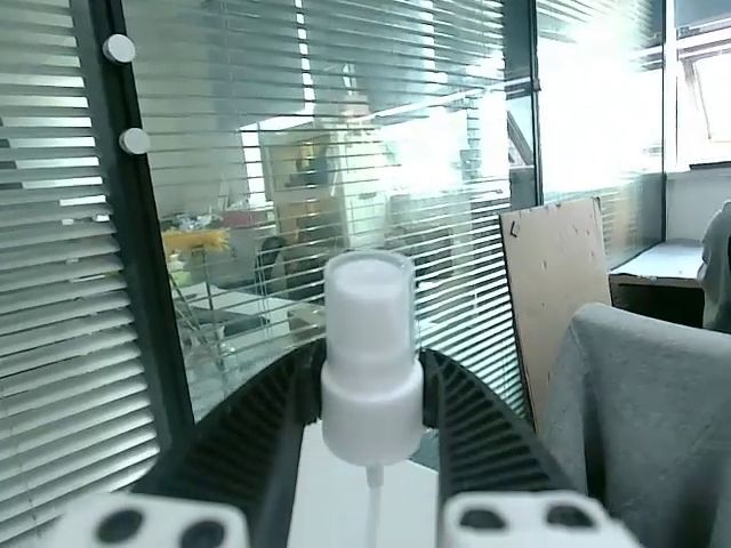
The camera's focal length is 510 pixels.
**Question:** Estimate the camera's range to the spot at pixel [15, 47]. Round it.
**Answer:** Maybe 0.55 meters.

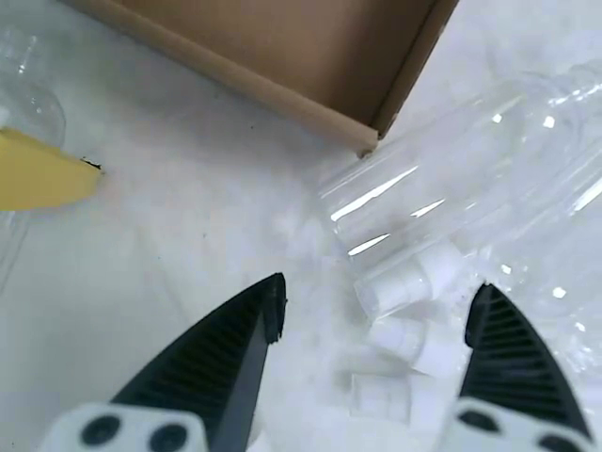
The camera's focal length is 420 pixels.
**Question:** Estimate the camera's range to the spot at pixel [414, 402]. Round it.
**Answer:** Maybe 0.19 meters.

